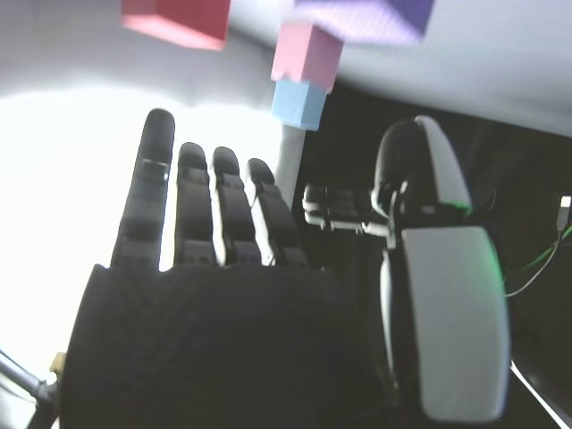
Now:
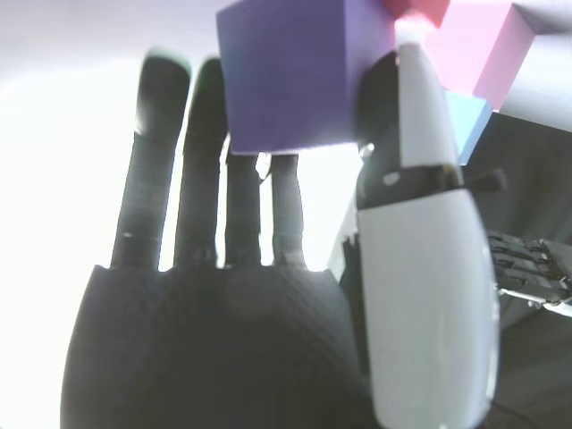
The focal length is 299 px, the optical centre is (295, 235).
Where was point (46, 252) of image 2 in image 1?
[4, 233]
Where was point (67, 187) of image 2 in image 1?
[18, 177]
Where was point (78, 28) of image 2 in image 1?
[16, 49]
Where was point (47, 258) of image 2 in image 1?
[6, 239]
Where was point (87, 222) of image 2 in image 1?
[38, 207]
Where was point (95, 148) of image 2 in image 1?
[39, 144]
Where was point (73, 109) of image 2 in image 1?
[18, 113]
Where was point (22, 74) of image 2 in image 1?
out of view
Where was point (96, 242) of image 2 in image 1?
[47, 224]
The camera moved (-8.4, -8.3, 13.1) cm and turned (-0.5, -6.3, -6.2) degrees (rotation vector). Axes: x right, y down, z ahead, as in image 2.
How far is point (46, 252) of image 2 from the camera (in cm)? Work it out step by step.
Same point in image 1: (4, 233)
Lens distortion: too large to triangulate
Depth by eye ≈ 41.3 cm
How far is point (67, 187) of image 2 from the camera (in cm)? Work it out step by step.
Same point in image 1: (18, 177)
Lens distortion: too large to triangulate
Depth by eye ≈ 39.7 cm
